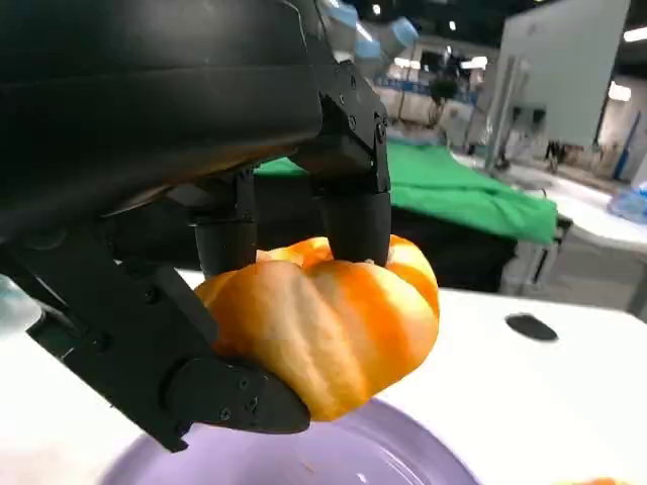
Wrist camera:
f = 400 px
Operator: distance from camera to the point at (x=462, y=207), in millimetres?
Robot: ~673 millimetres.
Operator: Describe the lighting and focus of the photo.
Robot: The white tabletop is brightly lit and overexposed, the gripper is dark, and the background is blurry.
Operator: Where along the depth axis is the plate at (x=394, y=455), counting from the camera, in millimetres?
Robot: ~243 millimetres.
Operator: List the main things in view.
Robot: A black gripper holding an orange, bread-like object, a purple plate, white tables, a green cloth and a large pale board are in view.
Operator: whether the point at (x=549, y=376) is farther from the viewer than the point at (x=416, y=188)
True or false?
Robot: False.
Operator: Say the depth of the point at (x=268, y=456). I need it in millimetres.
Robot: ~234 millimetres.
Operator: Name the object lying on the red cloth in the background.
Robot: The cloth is green, not red.
